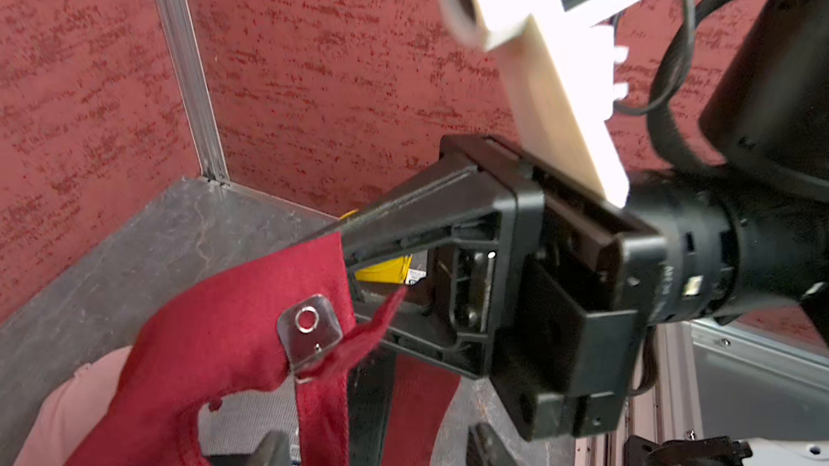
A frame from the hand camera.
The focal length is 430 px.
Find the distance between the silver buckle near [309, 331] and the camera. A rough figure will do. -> 123 mm
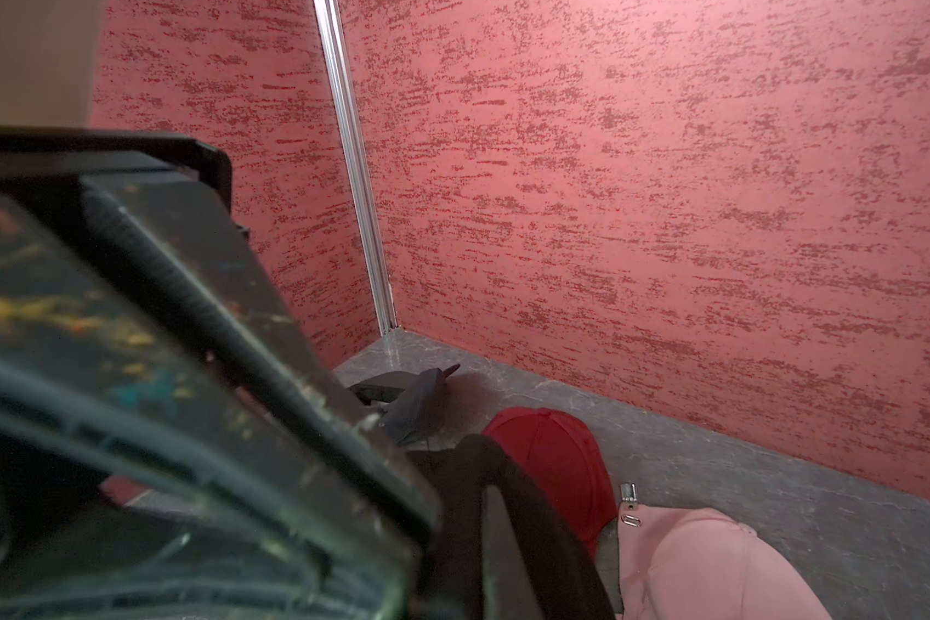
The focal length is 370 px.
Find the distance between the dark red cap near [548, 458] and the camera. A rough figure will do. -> 437 mm
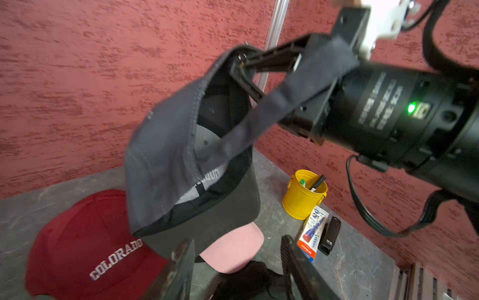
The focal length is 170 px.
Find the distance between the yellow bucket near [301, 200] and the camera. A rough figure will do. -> 491 mm
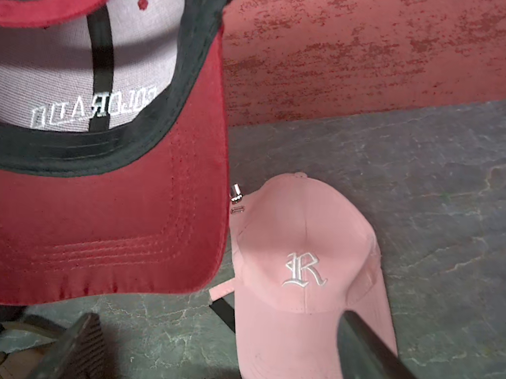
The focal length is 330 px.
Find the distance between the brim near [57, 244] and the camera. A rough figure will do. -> 197 mm
